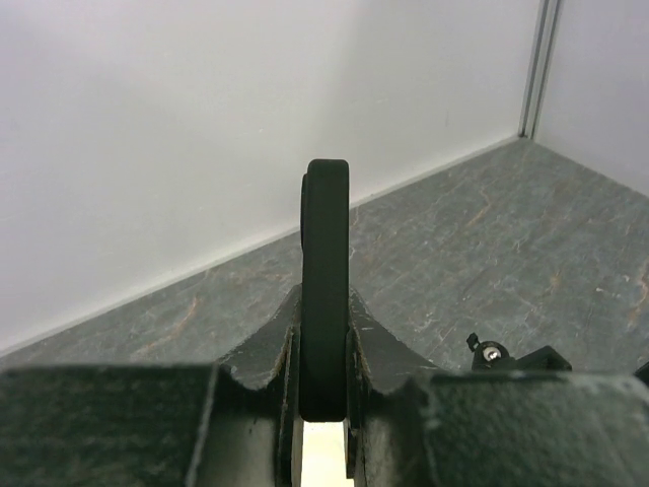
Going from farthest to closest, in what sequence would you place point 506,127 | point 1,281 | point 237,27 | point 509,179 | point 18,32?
1. point 506,127
2. point 509,179
3. point 1,281
4. point 237,27
5. point 18,32

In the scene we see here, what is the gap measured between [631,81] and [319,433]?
0.760m

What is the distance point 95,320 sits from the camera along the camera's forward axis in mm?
669

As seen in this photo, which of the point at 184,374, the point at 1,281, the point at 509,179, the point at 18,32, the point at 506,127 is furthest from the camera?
the point at 506,127

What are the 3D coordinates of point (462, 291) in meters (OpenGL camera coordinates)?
(0.197, -0.070, -0.590)

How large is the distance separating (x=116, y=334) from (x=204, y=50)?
1.507ft

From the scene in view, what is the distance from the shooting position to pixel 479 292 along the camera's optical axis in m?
0.584

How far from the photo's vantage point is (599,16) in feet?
2.231

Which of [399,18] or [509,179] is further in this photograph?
[509,179]

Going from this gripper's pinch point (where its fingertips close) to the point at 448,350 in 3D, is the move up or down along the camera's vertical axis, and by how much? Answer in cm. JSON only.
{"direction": "down", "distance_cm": 12.1}

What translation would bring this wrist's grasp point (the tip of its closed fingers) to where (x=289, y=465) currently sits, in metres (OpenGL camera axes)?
(-0.006, -0.022, 0.076)

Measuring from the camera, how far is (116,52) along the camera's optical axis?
51.5 cm

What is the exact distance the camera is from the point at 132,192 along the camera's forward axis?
621mm

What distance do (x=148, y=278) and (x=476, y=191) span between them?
629 millimetres

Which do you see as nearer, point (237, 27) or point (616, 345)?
point (616, 345)

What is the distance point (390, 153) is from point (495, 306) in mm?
372

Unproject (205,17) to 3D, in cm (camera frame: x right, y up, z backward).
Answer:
(-17.0, 30.9, -53.6)

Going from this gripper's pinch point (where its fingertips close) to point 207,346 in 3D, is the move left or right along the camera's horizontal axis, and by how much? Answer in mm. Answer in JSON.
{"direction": "left", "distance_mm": 182}

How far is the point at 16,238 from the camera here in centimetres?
58.7

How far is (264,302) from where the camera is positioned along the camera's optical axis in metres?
0.637

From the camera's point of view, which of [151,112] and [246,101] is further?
[246,101]

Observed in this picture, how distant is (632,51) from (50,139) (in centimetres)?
91.3

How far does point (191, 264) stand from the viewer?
2.385ft

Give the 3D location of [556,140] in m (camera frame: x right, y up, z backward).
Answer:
(0.495, 0.228, -0.864)

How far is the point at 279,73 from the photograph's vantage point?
0.618 meters

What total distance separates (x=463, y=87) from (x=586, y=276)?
1.394ft

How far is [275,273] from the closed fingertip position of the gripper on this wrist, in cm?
54.1
